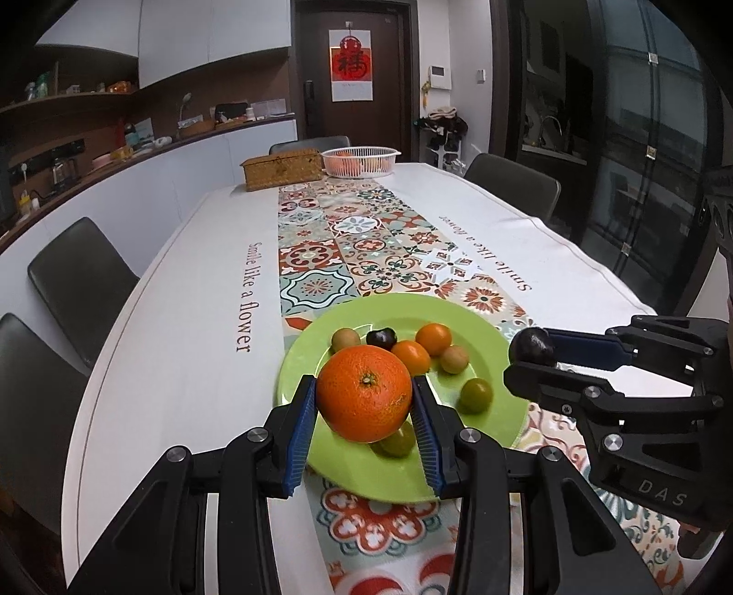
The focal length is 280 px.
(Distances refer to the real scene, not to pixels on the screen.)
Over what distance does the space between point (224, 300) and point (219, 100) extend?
1.934 m

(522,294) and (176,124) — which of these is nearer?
(522,294)

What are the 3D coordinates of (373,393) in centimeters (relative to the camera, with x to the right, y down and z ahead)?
(0.4, 2.9, 9.8)

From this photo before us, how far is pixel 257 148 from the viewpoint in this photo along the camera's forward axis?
4.841ft

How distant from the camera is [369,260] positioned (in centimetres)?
41.8

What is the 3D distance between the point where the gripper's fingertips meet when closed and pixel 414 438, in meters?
0.090

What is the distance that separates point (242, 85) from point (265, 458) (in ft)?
7.203

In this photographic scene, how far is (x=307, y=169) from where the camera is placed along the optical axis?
803mm

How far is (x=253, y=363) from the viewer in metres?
0.271

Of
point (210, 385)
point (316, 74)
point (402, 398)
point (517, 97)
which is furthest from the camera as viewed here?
point (316, 74)

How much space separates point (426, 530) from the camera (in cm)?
14.7

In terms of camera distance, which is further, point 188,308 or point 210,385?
point 188,308

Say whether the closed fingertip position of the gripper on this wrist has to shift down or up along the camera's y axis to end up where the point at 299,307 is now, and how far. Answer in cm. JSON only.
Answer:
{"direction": "up", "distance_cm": 3.9}

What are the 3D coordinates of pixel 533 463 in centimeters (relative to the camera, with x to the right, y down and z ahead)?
(5.1, 4.6, 6.4)

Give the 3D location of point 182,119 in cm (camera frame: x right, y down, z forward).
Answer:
(-127.7, -135.7, 133.2)

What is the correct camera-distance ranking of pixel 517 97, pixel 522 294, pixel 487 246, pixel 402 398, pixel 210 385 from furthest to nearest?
pixel 517 97, pixel 487 246, pixel 522 294, pixel 210 385, pixel 402 398

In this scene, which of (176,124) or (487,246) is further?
(176,124)

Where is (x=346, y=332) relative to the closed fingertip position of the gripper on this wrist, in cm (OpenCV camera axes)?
(-1.5, -1.5, 12.8)

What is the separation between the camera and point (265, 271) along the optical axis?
407 millimetres

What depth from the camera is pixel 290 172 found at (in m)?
0.794

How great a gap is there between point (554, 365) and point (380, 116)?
2429mm

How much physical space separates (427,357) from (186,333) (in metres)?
0.289

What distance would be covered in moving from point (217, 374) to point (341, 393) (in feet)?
0.714

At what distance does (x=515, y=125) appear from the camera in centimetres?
138.7

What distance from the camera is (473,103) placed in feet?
4.942

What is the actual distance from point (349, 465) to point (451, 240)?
1.338 feet

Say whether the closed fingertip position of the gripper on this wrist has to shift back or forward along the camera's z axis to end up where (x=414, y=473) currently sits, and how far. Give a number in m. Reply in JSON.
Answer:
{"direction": "forward", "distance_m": 0.040}
